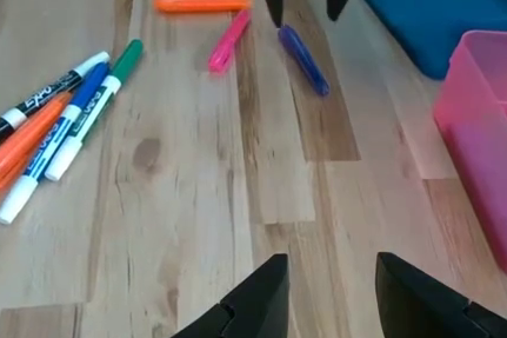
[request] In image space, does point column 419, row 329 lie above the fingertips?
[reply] No.
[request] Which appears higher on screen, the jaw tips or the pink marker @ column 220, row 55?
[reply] The pink marker @ column 220, row 55 is higher in the camera image.
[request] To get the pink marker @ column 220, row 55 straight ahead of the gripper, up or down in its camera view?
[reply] Up in the wrist-cam view.
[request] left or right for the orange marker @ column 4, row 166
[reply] I'd say left.
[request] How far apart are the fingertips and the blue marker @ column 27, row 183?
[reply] 0.211 meters away.
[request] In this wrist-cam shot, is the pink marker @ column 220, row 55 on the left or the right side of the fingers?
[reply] Left, I think.
